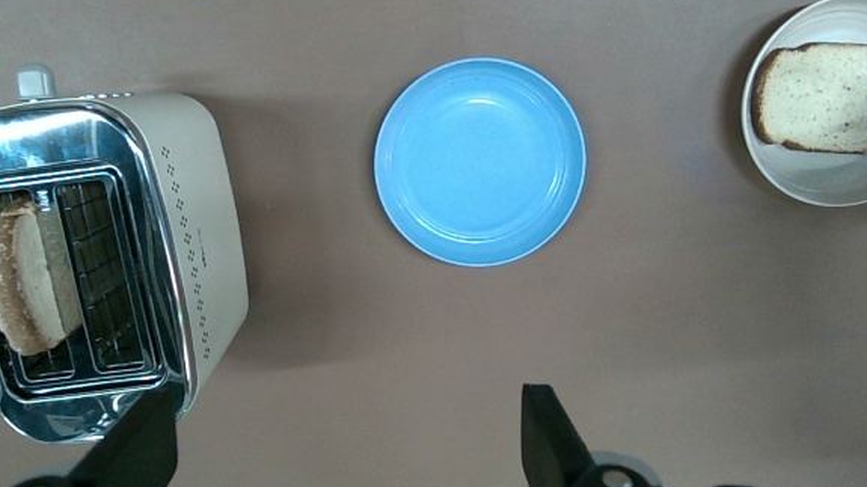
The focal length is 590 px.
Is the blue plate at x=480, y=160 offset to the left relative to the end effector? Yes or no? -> no
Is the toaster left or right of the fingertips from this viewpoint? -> left
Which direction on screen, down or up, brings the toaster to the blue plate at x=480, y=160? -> up
